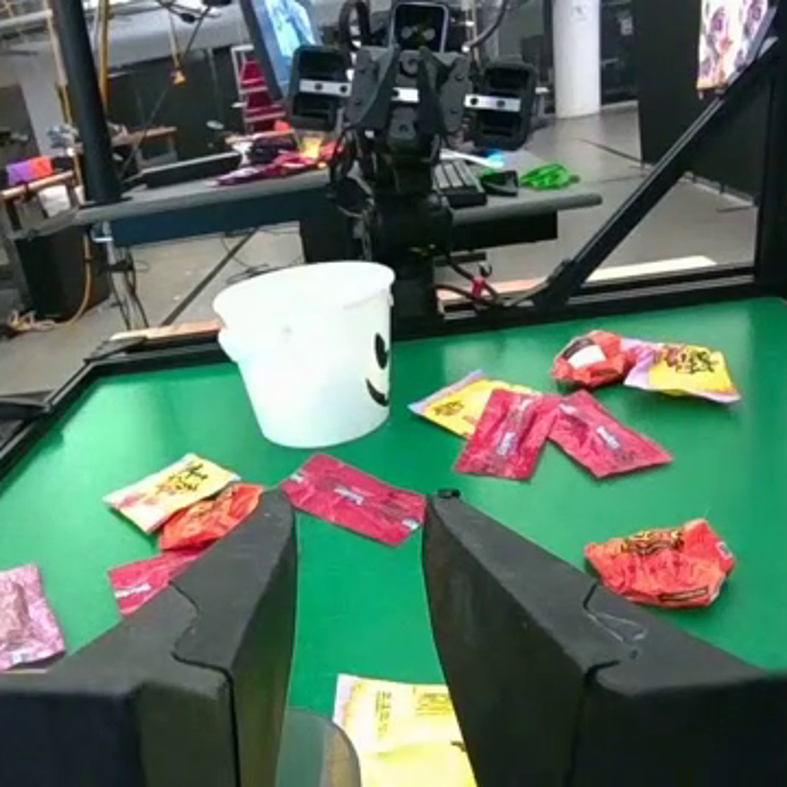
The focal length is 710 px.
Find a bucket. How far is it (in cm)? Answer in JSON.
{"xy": [302, 337], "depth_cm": 50.8}
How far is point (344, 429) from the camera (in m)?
0.552
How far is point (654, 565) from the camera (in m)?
0.349
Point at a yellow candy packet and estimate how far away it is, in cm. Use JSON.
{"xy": [680, 370], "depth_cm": 52.9}
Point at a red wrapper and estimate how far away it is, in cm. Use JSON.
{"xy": [331, 490], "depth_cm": 49.3}
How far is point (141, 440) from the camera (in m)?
0.631
